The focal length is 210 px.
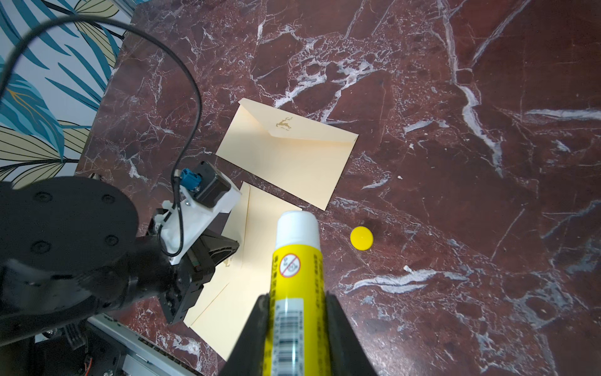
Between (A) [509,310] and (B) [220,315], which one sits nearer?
(A) [509,310]

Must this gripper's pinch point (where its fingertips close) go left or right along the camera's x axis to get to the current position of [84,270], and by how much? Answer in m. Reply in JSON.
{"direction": "left", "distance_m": 0.113}

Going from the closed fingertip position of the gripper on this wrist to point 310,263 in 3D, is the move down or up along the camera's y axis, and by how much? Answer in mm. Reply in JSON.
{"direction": "up", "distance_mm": 19}

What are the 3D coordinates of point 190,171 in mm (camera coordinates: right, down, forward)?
(-94, -11, 189)

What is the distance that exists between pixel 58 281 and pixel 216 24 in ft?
1.700

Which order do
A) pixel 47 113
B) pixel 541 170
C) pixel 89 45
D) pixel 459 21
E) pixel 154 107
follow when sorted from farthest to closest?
pixel 89 45
pixel 47 113
pixel 154 107
pixel 459 21
pixel 541 170

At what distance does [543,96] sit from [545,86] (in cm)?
1.2

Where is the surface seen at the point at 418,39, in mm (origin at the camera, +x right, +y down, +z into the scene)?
(173, -190, 296)

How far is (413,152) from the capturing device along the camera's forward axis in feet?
0.876

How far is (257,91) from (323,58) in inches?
4.90

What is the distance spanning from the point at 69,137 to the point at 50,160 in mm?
69

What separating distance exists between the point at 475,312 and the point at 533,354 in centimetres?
4.8

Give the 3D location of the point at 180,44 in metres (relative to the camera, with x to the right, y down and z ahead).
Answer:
(-0.269, -0.306, 0.494)

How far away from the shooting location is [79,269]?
0.364 feet

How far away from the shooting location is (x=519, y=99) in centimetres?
24.0

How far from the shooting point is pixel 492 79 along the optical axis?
0.253m

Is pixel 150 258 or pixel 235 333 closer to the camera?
pixel 150 258

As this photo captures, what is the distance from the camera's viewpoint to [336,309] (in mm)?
79

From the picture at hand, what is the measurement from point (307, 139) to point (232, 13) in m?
0.348

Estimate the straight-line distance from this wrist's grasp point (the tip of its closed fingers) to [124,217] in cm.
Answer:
12.3

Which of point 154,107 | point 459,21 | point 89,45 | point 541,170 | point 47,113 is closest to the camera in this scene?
point 541,170

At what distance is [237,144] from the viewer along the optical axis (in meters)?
0.368

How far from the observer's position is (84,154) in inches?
21.13

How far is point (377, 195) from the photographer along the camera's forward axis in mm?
271

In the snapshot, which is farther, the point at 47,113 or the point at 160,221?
the point at 47,113

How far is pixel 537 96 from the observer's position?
23.5 cm

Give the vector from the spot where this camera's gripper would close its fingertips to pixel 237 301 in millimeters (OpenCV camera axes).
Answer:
(-85, 105, 208)
